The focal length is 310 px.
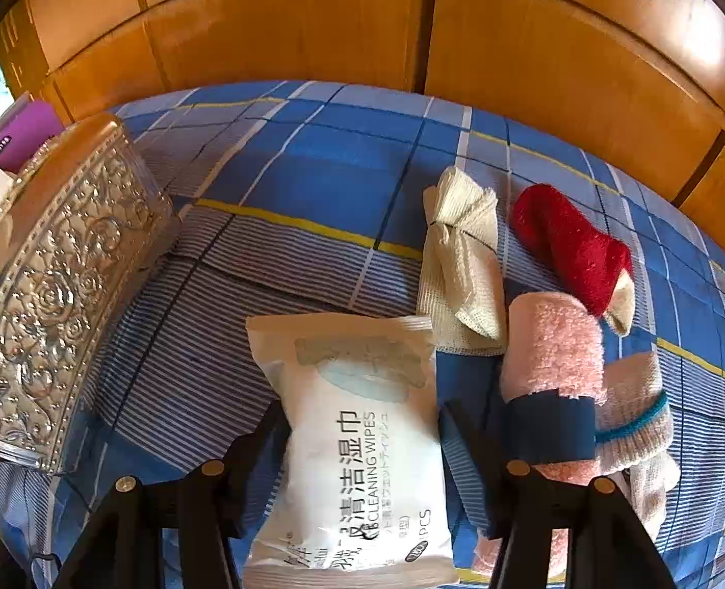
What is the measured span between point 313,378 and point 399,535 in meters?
0.064

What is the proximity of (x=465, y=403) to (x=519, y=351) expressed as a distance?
3.8 cm

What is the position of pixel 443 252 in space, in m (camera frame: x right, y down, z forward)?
(0.040, -0.021, 0.152)

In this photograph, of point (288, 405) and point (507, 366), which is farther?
point (507, 366)

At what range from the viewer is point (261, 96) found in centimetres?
28.4

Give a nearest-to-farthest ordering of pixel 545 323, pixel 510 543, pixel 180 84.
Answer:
pixel 510 543
pixel 545 323
pixel 180 84

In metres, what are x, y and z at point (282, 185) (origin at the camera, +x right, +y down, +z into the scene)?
(-0.054, -0.076, 0.203)

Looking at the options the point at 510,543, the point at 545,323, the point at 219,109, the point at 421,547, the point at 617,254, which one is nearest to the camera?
the point at 510,543

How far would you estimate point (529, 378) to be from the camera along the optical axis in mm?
110

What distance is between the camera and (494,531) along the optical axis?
0.182 feet

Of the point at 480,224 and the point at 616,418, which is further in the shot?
the point at 480,224

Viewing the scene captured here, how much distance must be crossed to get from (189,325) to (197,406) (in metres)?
0.044

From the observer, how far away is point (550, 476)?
0.086 metres

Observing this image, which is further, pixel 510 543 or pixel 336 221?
pixel 336 221

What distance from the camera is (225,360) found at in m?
0.142

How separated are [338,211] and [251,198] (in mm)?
61

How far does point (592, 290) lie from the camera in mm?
143

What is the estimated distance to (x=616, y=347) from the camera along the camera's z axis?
150 mm

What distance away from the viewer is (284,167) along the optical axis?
8.40 inches

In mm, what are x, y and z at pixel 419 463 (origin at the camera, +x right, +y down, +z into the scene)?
(20, 58, 97)

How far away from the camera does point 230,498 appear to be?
62mm

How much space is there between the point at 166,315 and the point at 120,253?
45 millimetres

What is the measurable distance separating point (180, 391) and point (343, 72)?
1.202ft
